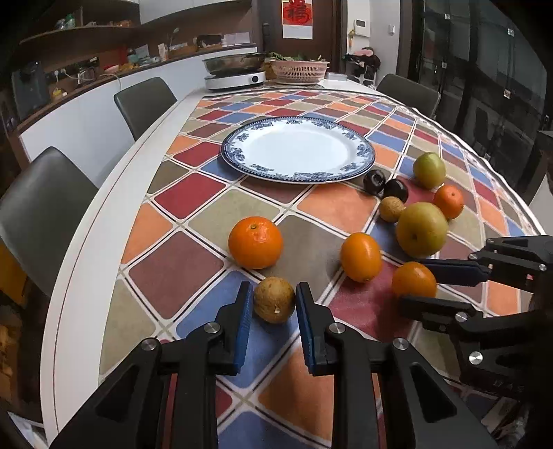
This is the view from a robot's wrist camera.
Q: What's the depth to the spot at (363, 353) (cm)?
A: 6.2
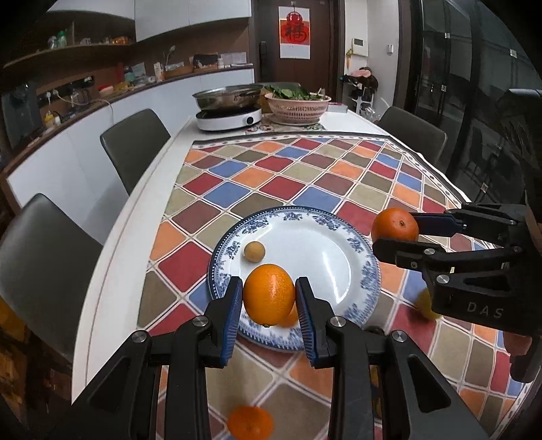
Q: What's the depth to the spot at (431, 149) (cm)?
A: 55.4
